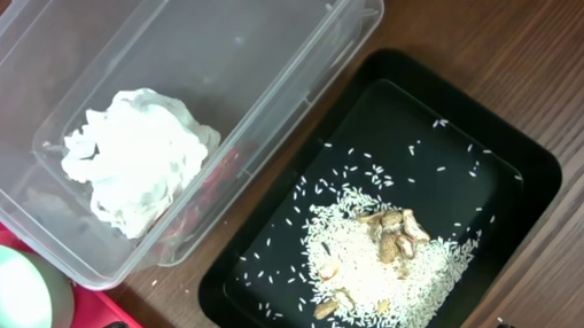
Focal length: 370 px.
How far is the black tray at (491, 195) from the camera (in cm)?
31.1
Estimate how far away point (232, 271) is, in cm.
33.8
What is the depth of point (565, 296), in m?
0.322
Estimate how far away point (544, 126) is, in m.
0.331
